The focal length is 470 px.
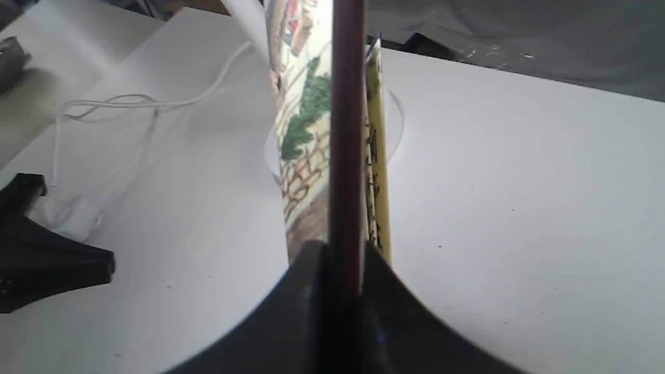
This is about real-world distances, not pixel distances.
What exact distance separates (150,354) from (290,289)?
41.4 centimetres

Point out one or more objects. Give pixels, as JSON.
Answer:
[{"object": "stick", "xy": [347, 130]}]

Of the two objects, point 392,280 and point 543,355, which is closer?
point 392,280

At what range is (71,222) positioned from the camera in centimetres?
60.1

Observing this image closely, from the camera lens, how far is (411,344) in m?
0.068

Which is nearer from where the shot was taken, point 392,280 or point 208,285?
point 392,280

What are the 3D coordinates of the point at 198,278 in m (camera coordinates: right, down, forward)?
(-0.138, 0.117, 0.472)

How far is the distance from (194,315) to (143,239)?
158 millimetres

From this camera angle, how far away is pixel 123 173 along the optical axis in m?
0.689

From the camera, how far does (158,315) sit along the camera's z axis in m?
0.466

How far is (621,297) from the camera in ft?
0.931

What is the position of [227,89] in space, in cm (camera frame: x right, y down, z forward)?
(-16.2, -10.7, 69.8)

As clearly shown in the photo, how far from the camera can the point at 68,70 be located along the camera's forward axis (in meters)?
1.167

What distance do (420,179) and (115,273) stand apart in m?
0.370

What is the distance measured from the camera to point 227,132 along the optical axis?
625 mm

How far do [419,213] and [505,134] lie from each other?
103 mm

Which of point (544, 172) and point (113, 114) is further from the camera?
point (113, 114)

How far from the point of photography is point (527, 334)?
0.294 meters
